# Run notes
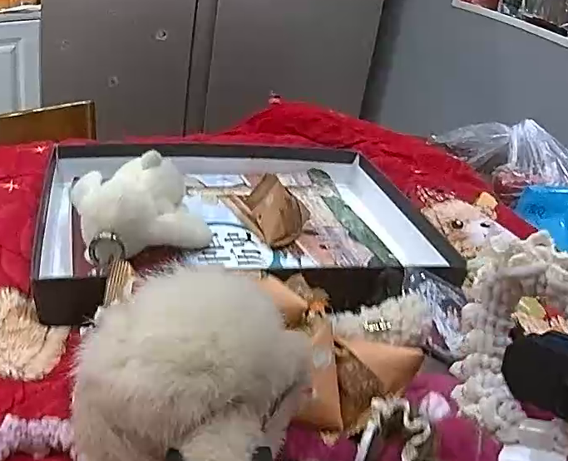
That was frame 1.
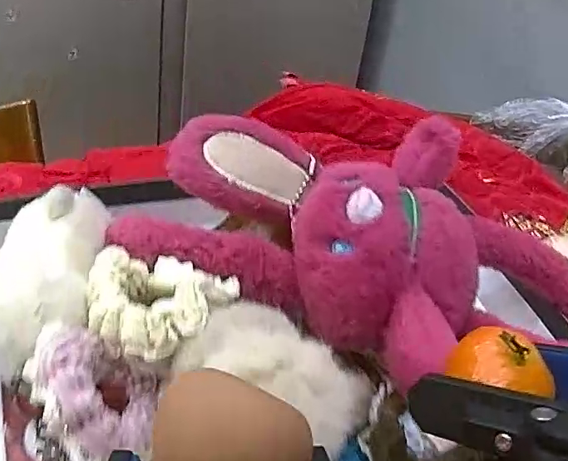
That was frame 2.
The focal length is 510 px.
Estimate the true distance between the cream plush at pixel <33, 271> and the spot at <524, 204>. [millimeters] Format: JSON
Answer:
{"answer_mm": 389}
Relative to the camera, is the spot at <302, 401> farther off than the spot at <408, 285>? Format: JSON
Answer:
{"answer": false}
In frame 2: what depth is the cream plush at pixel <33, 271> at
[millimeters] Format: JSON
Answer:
{"answer_mm": 188}
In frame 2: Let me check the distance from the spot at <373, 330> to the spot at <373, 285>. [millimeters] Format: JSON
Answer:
{"answer_mm": 19}
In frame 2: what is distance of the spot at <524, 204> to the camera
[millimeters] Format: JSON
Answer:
{"answer_mm": 417}
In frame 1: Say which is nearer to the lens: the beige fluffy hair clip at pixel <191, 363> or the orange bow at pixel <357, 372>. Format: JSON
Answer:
{"answer": "beige fluffy hair clip"}
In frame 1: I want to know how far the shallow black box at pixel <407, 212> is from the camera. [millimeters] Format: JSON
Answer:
{"answer_mm": 466}
